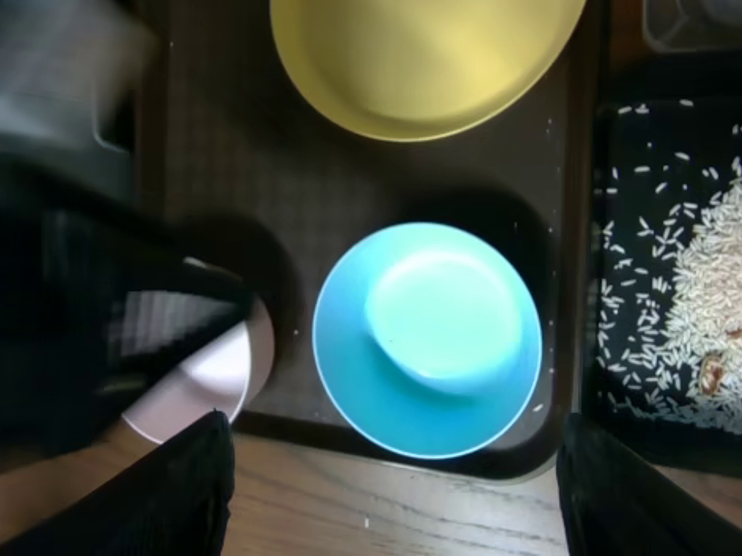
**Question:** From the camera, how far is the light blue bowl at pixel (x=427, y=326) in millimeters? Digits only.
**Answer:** 300

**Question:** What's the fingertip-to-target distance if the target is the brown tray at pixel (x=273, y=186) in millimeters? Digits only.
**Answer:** 269

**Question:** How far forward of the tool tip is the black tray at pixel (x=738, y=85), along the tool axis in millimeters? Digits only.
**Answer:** 193

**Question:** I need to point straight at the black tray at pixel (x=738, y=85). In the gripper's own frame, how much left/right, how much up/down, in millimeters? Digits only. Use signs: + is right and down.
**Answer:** 170, -50

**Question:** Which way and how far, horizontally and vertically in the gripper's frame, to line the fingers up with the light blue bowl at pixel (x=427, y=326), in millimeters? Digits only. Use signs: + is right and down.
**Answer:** 21, 84

